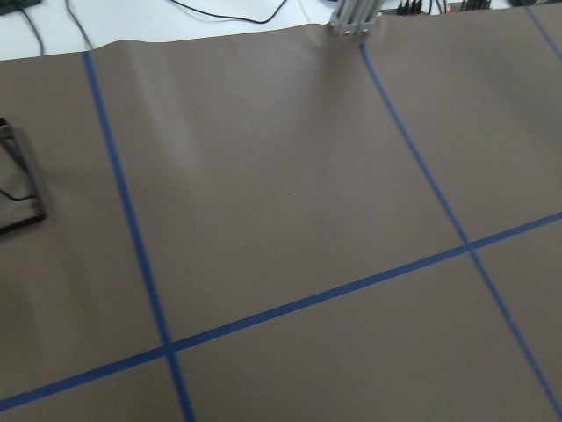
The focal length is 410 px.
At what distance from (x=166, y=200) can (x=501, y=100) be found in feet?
1.748

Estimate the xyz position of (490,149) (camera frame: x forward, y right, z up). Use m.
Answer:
(0.598, 0.308, 0.092)

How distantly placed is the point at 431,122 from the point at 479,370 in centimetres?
33.9

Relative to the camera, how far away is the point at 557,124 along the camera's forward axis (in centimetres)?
64.3

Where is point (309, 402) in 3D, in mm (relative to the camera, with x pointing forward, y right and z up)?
(429, 30, -199)

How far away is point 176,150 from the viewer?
0.508m

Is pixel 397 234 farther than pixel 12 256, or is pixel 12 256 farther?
pixel 397 234

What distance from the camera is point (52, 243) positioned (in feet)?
1.449

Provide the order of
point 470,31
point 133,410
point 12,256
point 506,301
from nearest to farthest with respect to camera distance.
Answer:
1. point 133,410
2. point 12,256
3. point 506,301
4. point 470,31

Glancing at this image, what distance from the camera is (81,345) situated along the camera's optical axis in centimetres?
41.1

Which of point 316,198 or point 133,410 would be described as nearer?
point 133,410

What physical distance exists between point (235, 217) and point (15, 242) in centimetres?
23.8

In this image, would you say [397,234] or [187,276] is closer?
[187,276]

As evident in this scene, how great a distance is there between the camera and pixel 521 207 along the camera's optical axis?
0.570m

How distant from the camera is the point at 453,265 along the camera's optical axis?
1.699ft

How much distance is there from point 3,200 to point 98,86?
0.181 metres

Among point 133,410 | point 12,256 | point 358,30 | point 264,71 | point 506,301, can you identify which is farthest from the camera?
point 358,30

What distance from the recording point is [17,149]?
471 millimetres

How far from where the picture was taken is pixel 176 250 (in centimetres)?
46.3

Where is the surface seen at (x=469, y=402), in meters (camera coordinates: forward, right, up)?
(0.457, 0.212, -0.213)

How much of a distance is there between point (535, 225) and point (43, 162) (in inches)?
25.15

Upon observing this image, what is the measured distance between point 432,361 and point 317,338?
0.449 ft

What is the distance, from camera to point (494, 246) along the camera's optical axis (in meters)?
0.539
